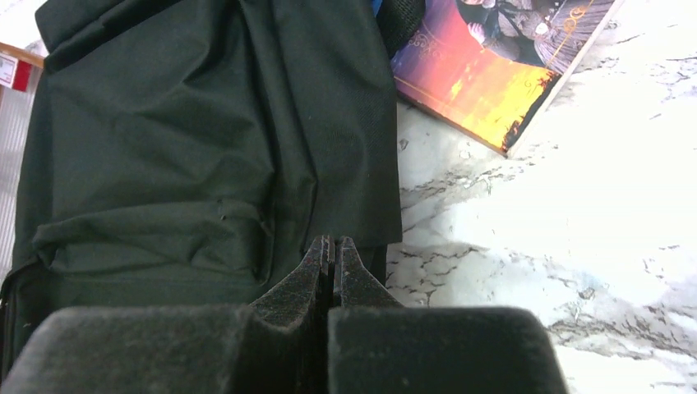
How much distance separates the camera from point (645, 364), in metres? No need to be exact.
0.18 m

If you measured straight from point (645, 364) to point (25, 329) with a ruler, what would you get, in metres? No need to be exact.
0.40 m

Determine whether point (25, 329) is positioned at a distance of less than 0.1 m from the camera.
no

